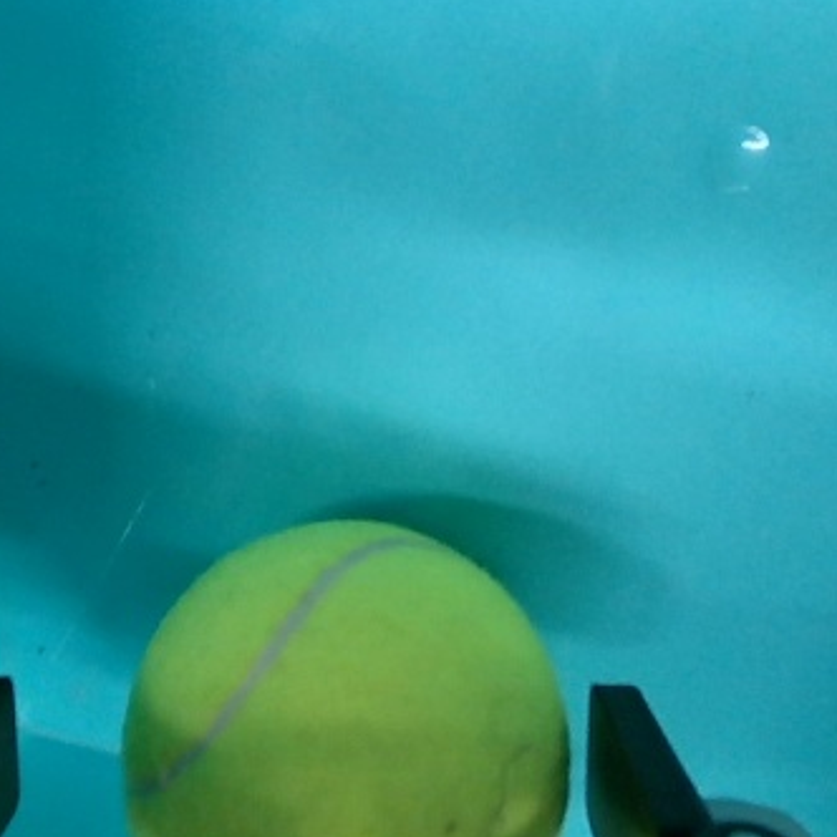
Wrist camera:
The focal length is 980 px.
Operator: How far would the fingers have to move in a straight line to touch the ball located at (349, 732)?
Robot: Looks like 3.3 centimetres.
